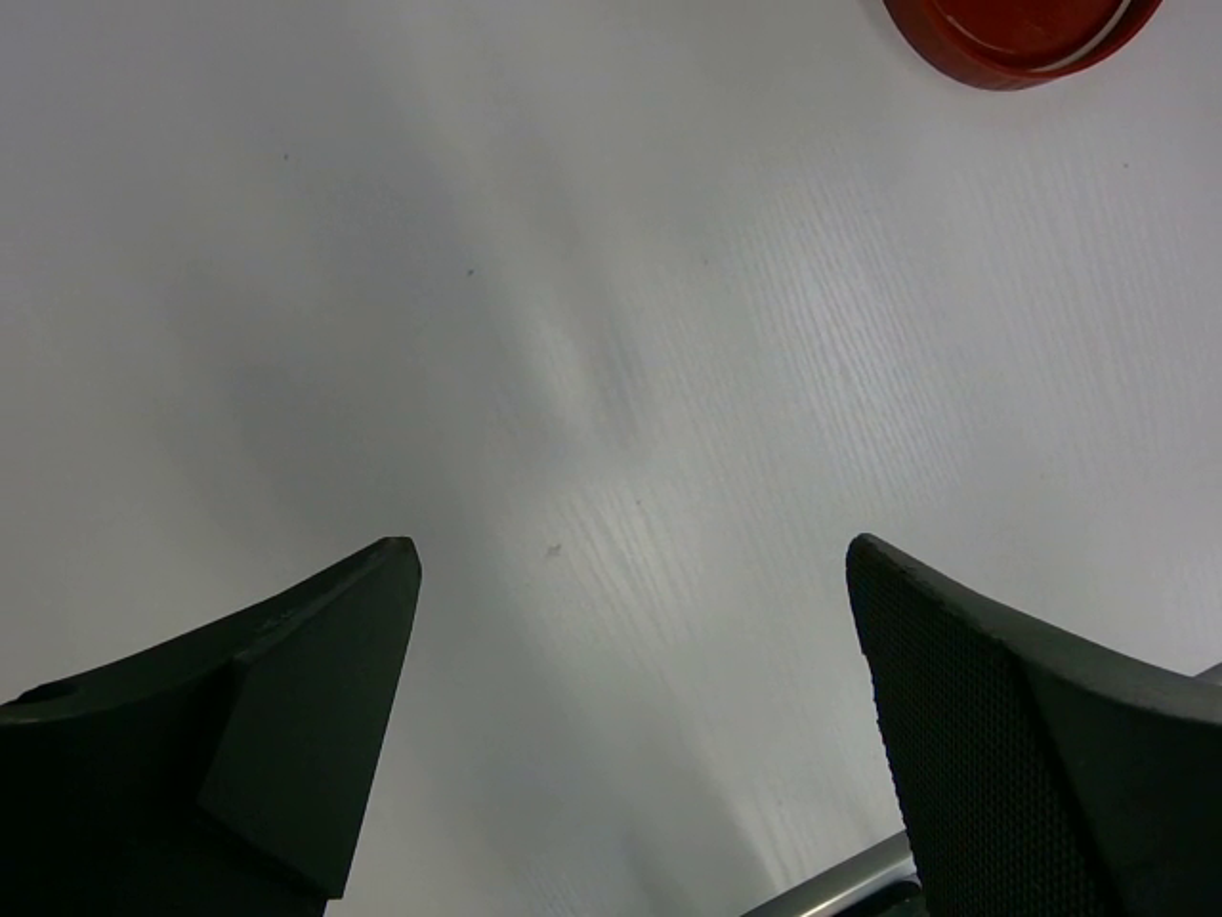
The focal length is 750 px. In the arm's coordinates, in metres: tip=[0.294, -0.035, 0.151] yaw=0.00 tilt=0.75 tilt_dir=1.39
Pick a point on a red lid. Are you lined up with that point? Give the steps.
Red lid: at (986, 42)
Going straight down, the gripper lands at: (573, 464)
Error right in the picture ≈ 0.154 m
Error up in the picture ≈ 0.153 m
Picture right, in the arm's axes = (cos(yaw), sin(yaw)) = (cos(0.00), sin(0.00)) = (1.000, 0.000)
Picture up, in the arm's axes = (-sin(yaw), cos(yaw)) = (0.000, 1.000)
Move = error right × picture right + error up × picture up = 0.154 × (1.000, 0.000) + 0.153 × (0.000, 1.000) = (0.154, 0.153) m
New position = tip + move = (0.294, -0.035) + (0.154, 0.153) = (0.448, 0.118) m
Length of the move = √(0.154² + 0.153²) = 0.217 m
Lined up (within 0.02 m)? 0.217 ≥ 0.02, so no
